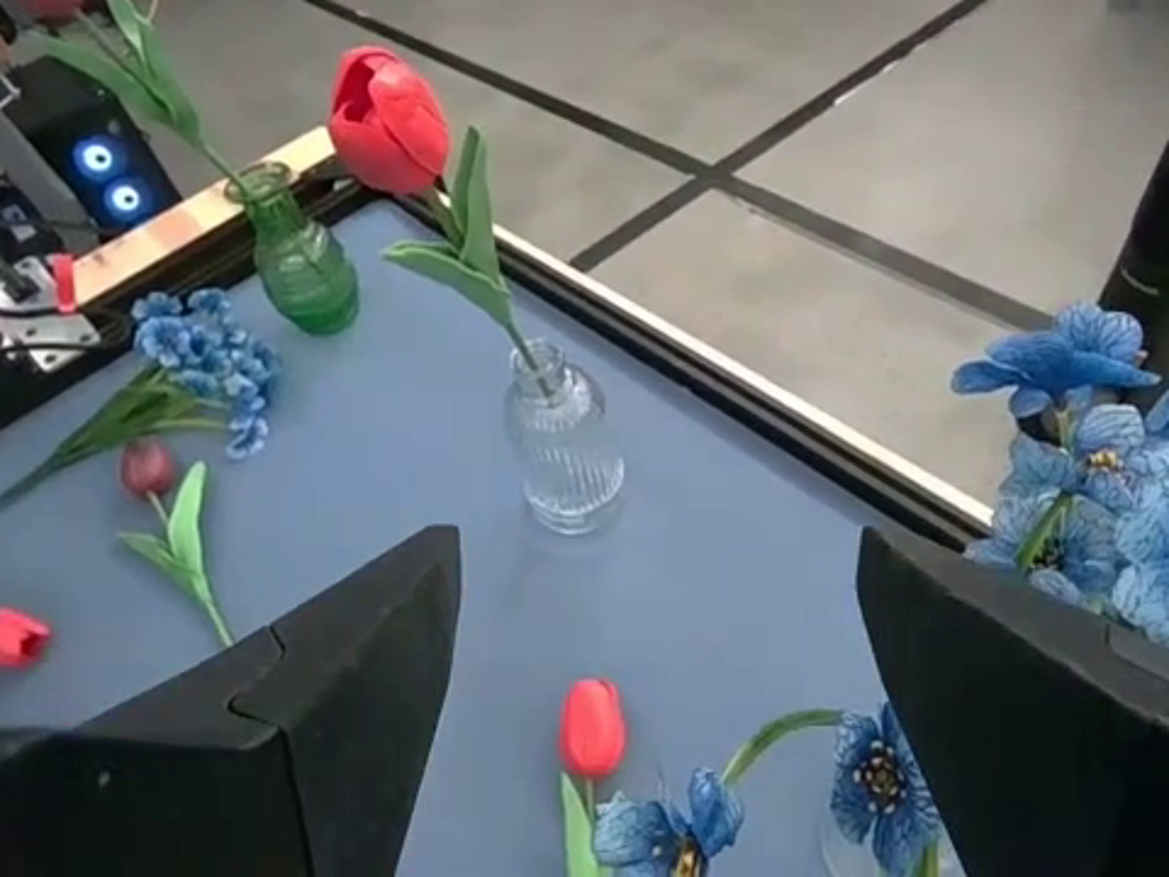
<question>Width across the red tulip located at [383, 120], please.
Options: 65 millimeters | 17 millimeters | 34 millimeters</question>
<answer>34 millimeters</answer>
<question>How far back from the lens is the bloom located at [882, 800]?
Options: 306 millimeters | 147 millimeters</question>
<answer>147 millimeters</answer>
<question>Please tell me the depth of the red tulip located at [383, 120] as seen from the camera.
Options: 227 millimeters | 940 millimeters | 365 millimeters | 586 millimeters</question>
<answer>227 millimeters</answer>
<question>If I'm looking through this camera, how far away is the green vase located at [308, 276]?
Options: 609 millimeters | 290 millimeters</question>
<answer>609 millimeters</answer>
